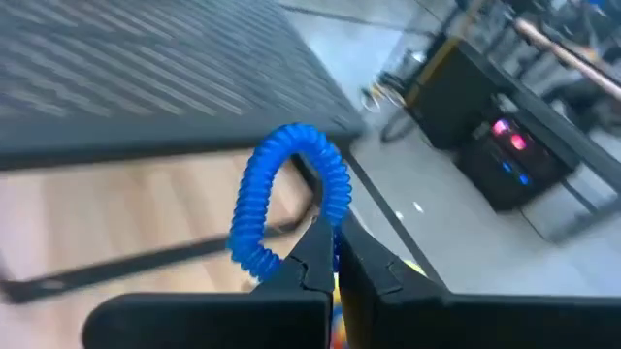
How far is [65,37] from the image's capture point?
15.7cm

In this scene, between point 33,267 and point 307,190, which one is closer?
point 33,267

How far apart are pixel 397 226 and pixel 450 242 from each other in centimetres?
31.3

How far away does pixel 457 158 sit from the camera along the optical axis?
83.50 inches

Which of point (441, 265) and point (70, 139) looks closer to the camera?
point (70, 139)

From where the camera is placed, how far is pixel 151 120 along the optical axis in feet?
0.470

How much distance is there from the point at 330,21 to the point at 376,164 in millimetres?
1844

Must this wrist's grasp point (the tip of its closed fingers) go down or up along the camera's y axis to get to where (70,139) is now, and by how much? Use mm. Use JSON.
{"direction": "up", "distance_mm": 33}

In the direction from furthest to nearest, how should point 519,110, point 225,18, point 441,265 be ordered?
point 519,110 > point 441,265 > point 225,18

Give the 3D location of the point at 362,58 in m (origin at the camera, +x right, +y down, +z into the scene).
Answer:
(0.462, -1.010, 2.707)

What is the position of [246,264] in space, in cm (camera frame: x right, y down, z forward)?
(-1.8, 2.6, 9.4)

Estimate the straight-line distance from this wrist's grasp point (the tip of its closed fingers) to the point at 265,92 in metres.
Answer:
0.110

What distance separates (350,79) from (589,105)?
61.76 inches

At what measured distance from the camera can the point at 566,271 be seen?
183.4cm

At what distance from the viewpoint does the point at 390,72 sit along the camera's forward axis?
100.73 inches

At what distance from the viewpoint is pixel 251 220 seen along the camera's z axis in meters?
0.094

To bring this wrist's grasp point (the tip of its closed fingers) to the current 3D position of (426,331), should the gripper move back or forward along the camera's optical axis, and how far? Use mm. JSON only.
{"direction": "back", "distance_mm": 67}

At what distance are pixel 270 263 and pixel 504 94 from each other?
212.2cm

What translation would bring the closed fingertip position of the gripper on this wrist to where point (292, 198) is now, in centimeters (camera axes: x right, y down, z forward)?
(-2.7, 0.5, 21.8)

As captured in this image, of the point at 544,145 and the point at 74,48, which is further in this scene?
the point at 544,145

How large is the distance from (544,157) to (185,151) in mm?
2073

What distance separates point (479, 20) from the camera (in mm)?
2675

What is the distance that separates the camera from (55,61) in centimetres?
14.4

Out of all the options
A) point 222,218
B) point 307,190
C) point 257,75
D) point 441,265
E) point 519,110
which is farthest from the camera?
point 519,110

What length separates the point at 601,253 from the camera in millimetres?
2108

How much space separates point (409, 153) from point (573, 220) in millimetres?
1234

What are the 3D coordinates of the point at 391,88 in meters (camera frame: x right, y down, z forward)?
(0.614, -0.646, 2.332)
